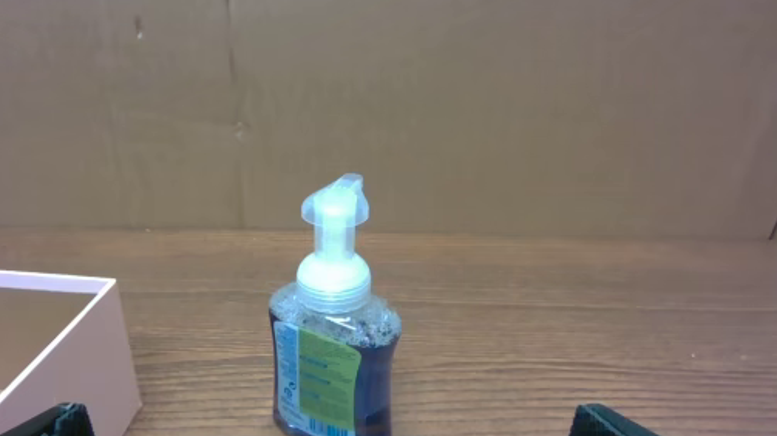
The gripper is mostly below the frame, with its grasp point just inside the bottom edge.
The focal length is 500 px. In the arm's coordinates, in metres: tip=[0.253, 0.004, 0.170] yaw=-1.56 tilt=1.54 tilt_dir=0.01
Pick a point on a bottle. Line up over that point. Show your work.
Bottle: pixel (335, 323)
Spot straight below the gripper: below the picture
Error right in the picture ≈ 0.006 m
Error up in the picture ≈ 0.160 m
Picture right, in the arm's axes = (cos(yaw), sin(yaw)) = (cos(-1.56), sin(-1.56)) = (0.011, -1.000)
Picture up, in the arm's axes = (-sin(yaw), cos(yaw)) = (1.000, 0.011)
Move = error right × picture right + error up × picture up = 0.006 × (0.011, -1.000) + 0.160 × (1.000, 0.011) = (0.160, -0.004) m
New position = tip + move = (0.253, 0.004) + (0.160, -0.004) = (0.413, 0.000) m
Distance to move = √(0.160² + (-0.004)²) = 0.160 m
Lined up before the move (within 0.02 m)? 0.160 ≥ 0.02, so no
